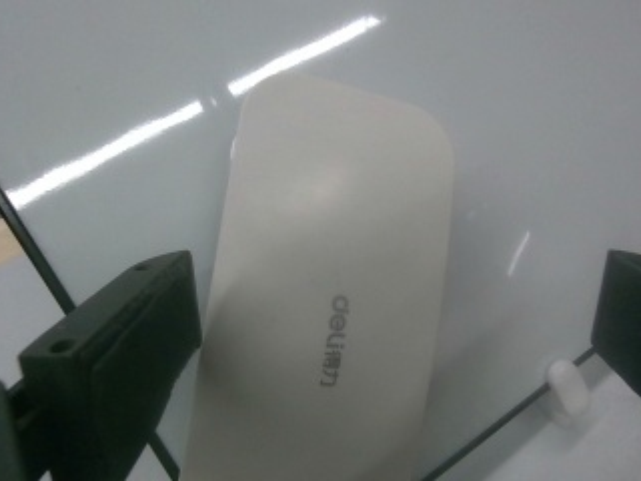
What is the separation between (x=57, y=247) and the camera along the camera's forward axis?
0.123 metres

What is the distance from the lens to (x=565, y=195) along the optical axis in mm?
159

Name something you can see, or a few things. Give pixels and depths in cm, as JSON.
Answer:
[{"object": "whitish rounded eraser", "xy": [327, 301], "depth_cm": 11.4}]

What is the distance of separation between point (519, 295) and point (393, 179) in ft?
0.240

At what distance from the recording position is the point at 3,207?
0.121 metres

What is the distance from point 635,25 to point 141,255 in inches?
8.03

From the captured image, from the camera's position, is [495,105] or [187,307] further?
[495,105]

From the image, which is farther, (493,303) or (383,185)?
(493,303)

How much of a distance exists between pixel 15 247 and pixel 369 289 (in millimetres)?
354

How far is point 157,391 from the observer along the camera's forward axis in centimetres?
7.7

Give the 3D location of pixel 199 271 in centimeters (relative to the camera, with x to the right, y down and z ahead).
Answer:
(-3.5, 0.9, 12.9)

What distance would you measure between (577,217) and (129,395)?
161mm

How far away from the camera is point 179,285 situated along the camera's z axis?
87 mm

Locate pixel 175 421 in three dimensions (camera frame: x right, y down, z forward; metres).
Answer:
(-0.041, 0.052, 0.127)

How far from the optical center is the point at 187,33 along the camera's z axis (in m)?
0.128

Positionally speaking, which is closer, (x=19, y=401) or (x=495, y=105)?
(x=19, y=401)

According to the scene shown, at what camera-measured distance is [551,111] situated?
0.155 meters

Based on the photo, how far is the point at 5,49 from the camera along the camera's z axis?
0.119 m
